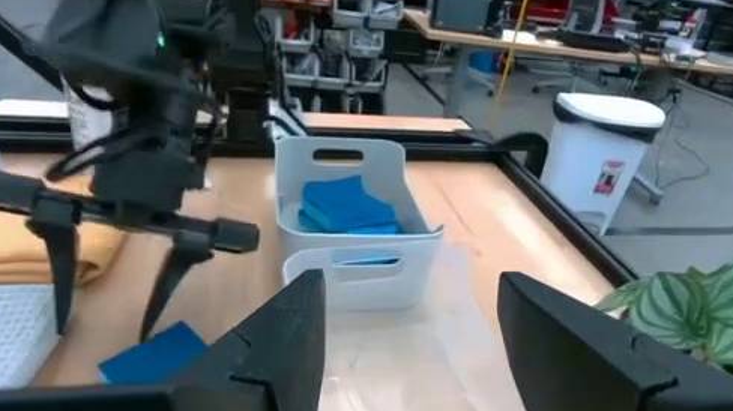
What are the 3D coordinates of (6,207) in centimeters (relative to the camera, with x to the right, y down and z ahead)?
(-22.8, 0.1, 30.7)

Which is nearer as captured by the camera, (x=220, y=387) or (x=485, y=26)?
(x=220, y=387)

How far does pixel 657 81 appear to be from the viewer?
102.07 inches

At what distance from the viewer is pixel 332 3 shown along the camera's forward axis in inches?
84.30

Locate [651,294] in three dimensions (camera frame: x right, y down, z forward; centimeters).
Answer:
(19.9, 6.2, 33.1)

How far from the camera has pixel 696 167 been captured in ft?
10.67

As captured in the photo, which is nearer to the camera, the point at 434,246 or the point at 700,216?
the point at 434,246

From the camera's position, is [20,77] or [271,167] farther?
[20,77]

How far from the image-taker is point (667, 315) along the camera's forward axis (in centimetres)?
31.2

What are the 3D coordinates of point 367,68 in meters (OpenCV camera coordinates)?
(0.005, -0.661, 2.332)

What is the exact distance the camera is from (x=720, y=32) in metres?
4.83

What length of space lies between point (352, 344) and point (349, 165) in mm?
224

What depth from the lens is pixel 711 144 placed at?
3.68m

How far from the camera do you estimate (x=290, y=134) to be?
643 mm

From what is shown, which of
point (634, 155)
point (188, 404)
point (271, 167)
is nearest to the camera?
point (188, 404)

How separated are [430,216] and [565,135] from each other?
168.5cm

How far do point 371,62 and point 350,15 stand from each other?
0.24 meters

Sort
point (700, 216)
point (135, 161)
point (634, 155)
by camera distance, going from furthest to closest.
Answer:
point (700, 216) → point (634, 155) → point (135, 161)

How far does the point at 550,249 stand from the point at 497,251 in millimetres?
64

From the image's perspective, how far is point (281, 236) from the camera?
1.221 feet

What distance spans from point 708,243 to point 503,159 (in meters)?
2.27

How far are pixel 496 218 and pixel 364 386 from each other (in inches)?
11.97

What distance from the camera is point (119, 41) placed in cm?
28.6
